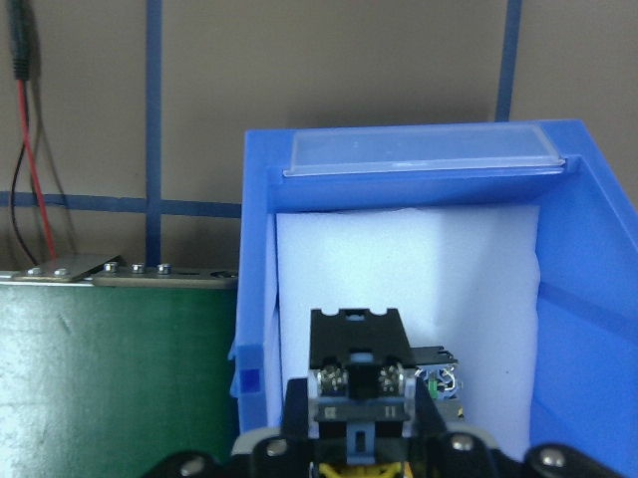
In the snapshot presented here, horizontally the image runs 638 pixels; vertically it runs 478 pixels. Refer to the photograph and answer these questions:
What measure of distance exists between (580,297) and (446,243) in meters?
0.083

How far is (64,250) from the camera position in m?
0.316

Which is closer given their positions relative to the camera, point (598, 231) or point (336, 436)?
point (336, 436)

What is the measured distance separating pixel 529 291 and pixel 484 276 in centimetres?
3.3

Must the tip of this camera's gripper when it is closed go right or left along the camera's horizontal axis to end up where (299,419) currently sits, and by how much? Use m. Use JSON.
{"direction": "left", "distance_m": 0.018}

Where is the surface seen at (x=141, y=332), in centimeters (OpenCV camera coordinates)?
(-10.1, 5.2, 26.0)

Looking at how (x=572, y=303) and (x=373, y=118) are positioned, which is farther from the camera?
(x=373, y=118)

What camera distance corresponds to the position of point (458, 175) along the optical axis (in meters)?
0.259

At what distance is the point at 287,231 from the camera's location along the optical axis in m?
0.291

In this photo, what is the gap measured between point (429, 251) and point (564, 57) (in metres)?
0.167

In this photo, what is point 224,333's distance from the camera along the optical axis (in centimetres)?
26.4

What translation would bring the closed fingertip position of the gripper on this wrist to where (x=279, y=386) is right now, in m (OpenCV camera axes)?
(-0.036, 0.031, 0.116)

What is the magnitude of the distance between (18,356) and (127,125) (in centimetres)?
15.4

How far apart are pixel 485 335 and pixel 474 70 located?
0.591 feet

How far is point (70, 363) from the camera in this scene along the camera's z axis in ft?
0.851

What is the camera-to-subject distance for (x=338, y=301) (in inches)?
11.84

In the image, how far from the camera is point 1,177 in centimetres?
30.6

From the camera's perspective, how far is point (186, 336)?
0.262 meters

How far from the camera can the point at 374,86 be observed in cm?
31.3

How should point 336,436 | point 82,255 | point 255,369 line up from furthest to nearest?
point 82,255, point 255,369, point 336,436

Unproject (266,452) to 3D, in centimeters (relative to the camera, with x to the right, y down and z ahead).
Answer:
(-1.3, 5.0, 10.9)

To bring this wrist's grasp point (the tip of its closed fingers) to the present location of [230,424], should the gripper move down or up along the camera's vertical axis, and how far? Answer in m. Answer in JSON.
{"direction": "down", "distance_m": 0.051}

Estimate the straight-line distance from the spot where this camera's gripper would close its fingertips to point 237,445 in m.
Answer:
0.058

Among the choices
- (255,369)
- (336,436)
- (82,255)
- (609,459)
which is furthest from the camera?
(82,255)

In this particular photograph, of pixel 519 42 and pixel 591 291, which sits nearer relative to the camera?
pixel 591 291

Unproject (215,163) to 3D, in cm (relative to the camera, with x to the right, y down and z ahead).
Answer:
(-7.1, -5.1, 31.4)

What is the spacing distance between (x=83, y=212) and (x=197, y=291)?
0.117 metres
